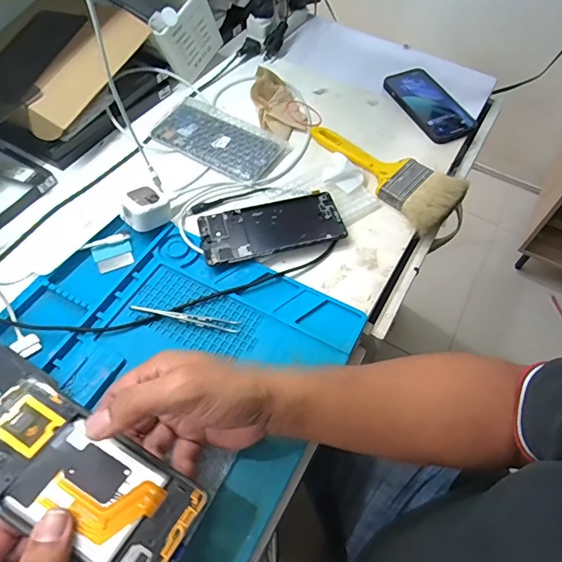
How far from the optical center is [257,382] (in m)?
0.30

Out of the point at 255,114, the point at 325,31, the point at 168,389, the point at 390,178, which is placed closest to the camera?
the point at 168,389

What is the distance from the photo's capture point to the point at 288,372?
0.32m

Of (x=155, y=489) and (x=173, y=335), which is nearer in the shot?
(x=155, y=489)

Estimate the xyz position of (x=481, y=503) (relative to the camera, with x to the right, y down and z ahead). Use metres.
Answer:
(0.147, 0.163, 0.305)

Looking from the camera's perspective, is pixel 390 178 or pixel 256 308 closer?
pixel 256 308

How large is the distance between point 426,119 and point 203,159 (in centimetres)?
32.2

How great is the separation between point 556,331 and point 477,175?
644 millimetres

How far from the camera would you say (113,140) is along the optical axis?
0.60m

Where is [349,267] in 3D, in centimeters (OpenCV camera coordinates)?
(7.8, -1.5, 47.6)

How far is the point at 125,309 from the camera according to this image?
1.474 ft

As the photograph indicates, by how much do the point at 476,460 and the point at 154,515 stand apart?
254 millimetres

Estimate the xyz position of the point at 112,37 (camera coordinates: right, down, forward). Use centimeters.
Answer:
(-21.4, -31.1, 56.5)

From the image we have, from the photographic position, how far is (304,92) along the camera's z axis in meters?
0.65

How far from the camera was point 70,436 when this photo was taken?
30.9 cm

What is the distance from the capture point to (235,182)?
538 millimetres

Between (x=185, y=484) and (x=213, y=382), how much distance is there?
76mm

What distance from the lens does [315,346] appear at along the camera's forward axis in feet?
1.39

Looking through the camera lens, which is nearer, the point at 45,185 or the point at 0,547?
the point at 0,547

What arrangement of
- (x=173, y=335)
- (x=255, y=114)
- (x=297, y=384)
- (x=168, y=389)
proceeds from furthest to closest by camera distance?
(x=255, y=114)
(x=173, y=335)
(x=297, y=384)
(x=168, y=389)

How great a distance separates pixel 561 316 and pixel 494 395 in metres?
1.13

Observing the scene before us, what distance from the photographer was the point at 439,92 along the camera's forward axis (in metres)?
0.63

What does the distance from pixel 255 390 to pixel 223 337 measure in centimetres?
13.9
